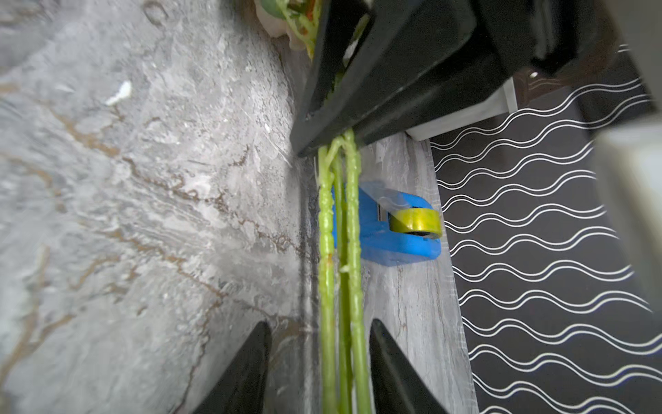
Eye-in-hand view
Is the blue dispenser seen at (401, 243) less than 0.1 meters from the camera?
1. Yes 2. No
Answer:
2
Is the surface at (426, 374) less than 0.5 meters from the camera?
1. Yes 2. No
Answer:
1
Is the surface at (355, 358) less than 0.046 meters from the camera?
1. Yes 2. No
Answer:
2
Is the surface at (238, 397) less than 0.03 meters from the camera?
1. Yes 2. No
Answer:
2
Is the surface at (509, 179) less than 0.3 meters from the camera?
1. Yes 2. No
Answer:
2
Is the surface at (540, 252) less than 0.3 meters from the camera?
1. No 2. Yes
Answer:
1
